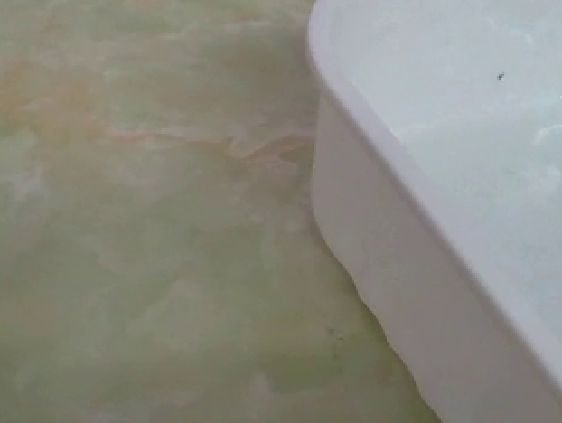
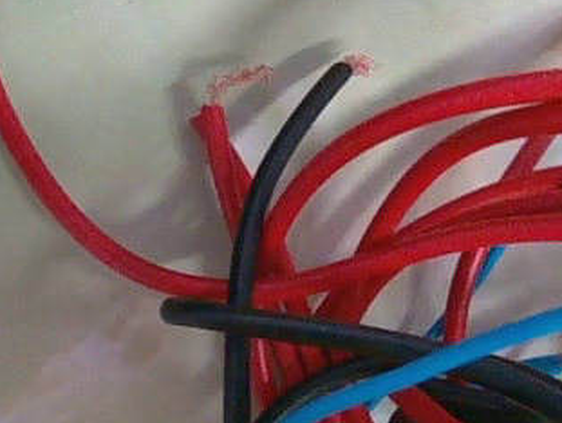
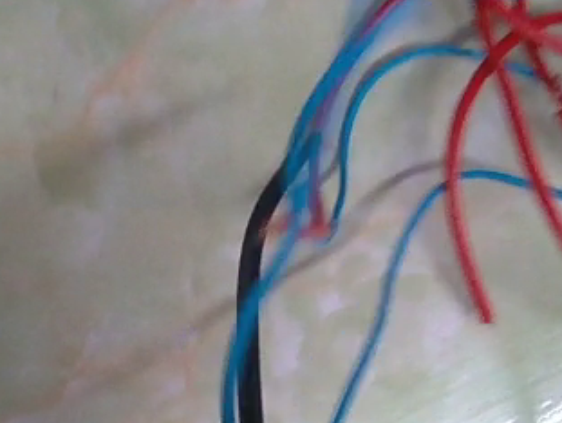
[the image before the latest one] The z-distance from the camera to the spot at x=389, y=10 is 114 mm.
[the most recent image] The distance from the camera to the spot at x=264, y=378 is 165 mm.
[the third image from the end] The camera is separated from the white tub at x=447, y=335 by 150 mm.
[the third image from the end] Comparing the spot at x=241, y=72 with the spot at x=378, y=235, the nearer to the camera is the spot at x=378, y=235.
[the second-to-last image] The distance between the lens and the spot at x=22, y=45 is 97 mm.
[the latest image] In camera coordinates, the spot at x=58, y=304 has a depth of 161 mm.
